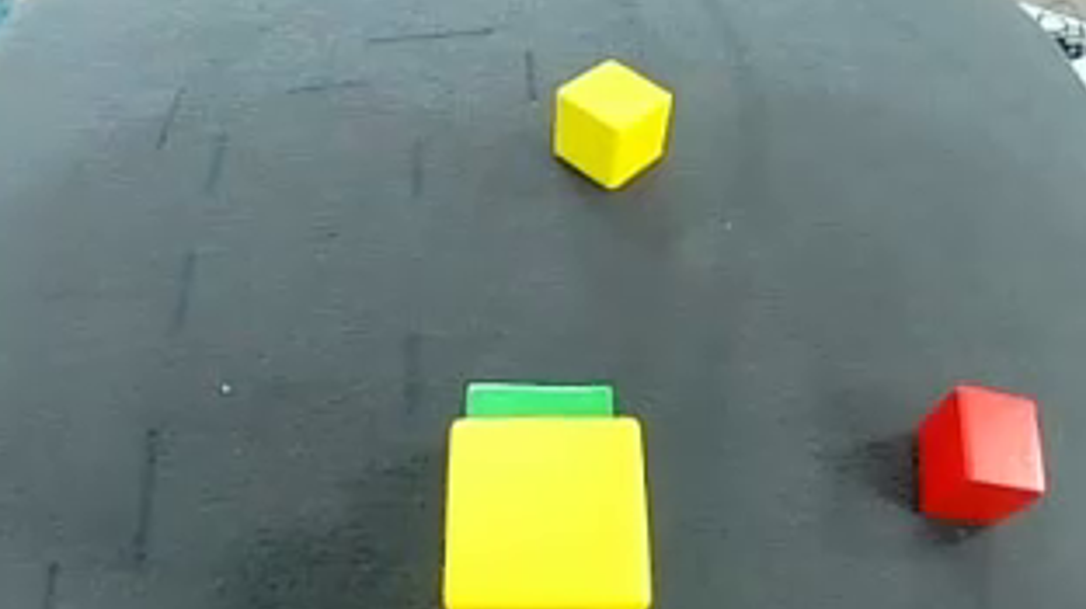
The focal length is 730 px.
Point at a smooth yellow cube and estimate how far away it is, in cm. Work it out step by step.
Pixel: (544, 492)
Edges: (447, 520), (645, 520)
Size in pixels = 645 - 447 = 198 px
Physical size ≈ 2.9 cm
Depth = focal length * physical size / size in pixels = 730 * 2.9 / 198 = 10.7 cm
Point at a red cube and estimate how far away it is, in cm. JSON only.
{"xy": [983, 433], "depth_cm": 18.4}
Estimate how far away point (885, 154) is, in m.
0.283
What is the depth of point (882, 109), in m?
0.299
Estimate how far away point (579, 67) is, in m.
0.302
